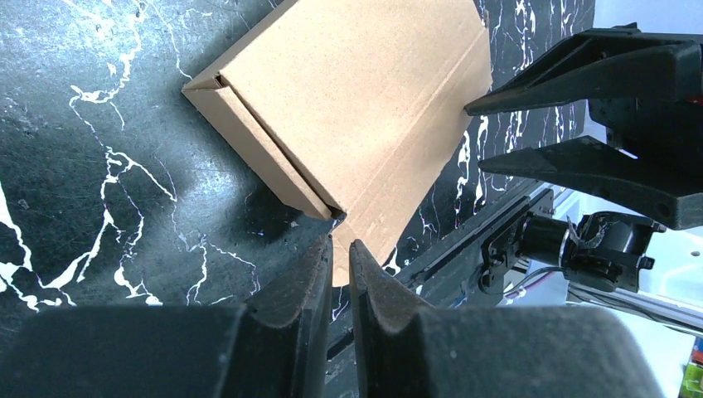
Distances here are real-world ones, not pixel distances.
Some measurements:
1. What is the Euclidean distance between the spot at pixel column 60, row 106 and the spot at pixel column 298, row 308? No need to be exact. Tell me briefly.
Around 15 centimetres, point to point.
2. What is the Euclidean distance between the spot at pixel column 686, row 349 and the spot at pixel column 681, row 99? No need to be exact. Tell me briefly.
Around 330 centimetres, point to point.
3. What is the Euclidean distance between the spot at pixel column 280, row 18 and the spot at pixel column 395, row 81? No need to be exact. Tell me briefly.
Around 8 centimetres, point to point.
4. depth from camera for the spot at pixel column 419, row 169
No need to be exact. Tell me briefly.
Roughly 23 centimetres.
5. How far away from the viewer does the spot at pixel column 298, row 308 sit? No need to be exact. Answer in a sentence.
I'd say 8 centimetres.
